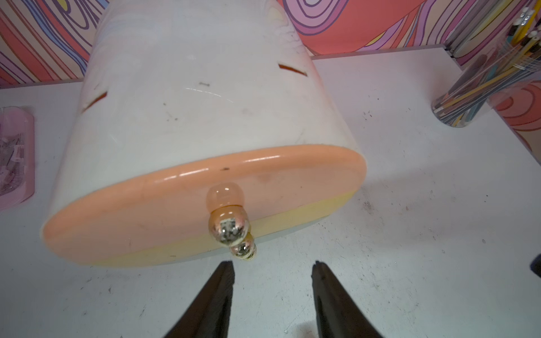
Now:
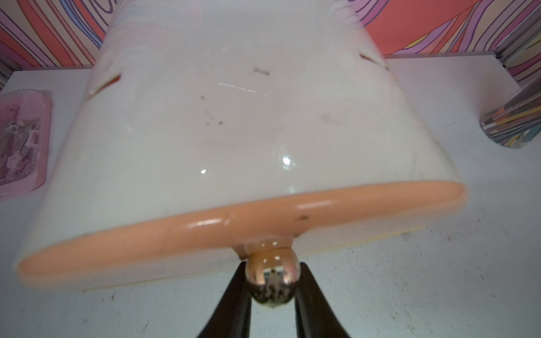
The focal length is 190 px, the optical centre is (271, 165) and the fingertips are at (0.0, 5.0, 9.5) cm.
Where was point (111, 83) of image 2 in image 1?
[100, 99]
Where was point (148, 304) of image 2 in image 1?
[143, 292]
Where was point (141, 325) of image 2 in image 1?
[138, 311]
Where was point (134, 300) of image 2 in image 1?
[130, 290]
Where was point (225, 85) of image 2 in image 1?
[180, 93]
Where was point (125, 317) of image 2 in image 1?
[122, 306]
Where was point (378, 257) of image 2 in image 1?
[347, 230]
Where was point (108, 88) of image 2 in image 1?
[98, 102]
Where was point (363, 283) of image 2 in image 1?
[335, 253]
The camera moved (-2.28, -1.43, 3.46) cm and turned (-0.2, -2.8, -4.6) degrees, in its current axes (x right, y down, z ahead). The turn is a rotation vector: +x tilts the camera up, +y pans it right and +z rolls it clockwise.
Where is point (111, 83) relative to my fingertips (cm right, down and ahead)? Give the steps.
In image 1: (100, 99)
Lens distortion: small, but non-square pixels can throw off triangulation
Estimated depth ~ 7.6 cm
Right of the camera ~ -6.5 cm
Down from the camera ~ -3.1 cm
From the fingertips = (right, down, depth) - fingertips = (-6.5, -3.1, 7.6) - (0.0, 5.0, 9.5) = (-6.5, -8.1, -1.9) cm
Between the fingers? no
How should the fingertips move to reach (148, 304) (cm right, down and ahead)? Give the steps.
In image 1: (143, 292)
Lens distortion: small
With the camera's turn undone = (143, 292) rotated by (0.2, 2.8, 4.6) degrees = (147, 277)
Parallax in y = 277 - 304 = -27 px
Pixels from centre = 277 - 165 = 112 px
Depth = (focal length * move down - pixels from centre * move ahead) / parallax = (190 * (-1.43) - 112 * 3.46) / (-27) = (-271.7 - 387.52) / (-27) = -659.22 / (-27) = 24.4 cm
Right of the camera ~ -16.0 cm
Down from the camera ~ 16.8 cm
From the fingertips = (right, down, depth) - fingertips = (-16.0, 16.8, 24.4) - (0.0, 5.0, 9.5) = (-16.0, 11.8, 14.9) cm
Between the fingers? no
